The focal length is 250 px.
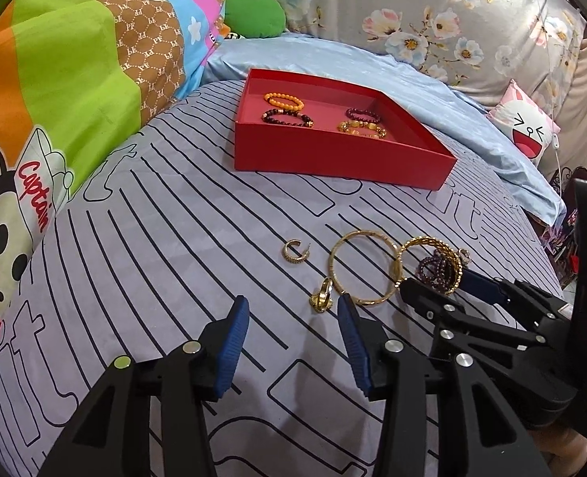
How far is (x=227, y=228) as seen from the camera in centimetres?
17.5

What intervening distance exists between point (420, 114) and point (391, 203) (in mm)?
360

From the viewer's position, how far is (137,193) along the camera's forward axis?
0.587 feet

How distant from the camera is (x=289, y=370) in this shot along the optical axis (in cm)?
12.1

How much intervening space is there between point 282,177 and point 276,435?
0.201 m

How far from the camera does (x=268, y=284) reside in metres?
0.154

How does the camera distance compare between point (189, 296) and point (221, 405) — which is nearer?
point (221, 405)

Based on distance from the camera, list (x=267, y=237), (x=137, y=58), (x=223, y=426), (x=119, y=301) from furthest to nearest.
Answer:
(x=137, y=58)
(x=267, y=237)
(x=119, y=301)
(x=223, y=426)

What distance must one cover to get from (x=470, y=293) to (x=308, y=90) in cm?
38.4

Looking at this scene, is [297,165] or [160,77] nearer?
[297,165]

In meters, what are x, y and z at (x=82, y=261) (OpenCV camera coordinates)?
(-0.156, 0.017, 0.130)

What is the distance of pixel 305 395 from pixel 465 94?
1502mm

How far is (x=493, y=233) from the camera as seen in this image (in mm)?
241

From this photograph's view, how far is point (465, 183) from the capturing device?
308 millimetres

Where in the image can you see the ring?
[321, 298]

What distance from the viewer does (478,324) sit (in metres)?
0.094

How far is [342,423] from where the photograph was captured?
0.104 m

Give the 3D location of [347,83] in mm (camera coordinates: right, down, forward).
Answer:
(95, -272, 360)
